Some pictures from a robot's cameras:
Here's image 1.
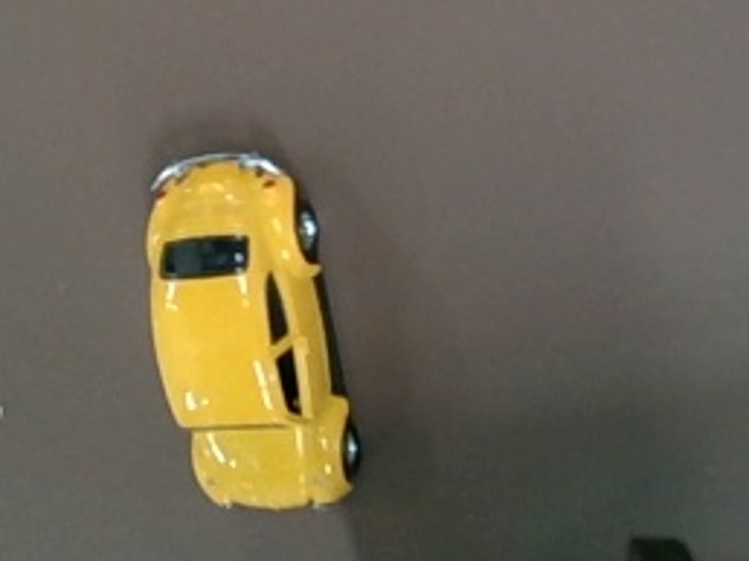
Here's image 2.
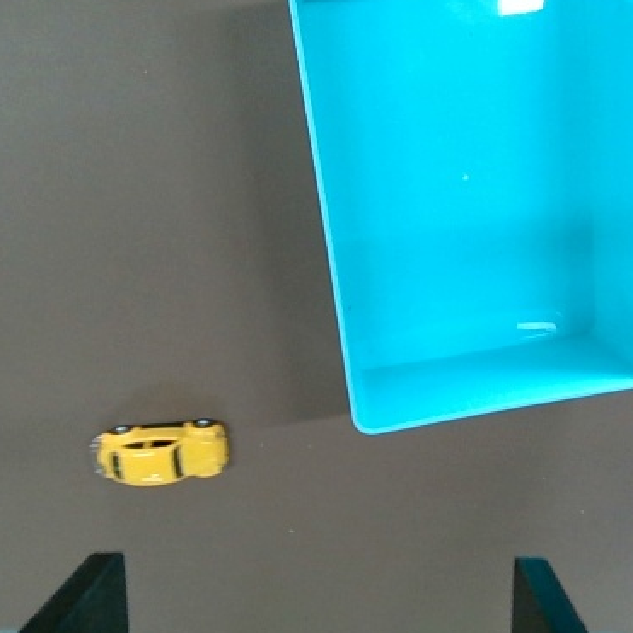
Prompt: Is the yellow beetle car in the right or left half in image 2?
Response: left

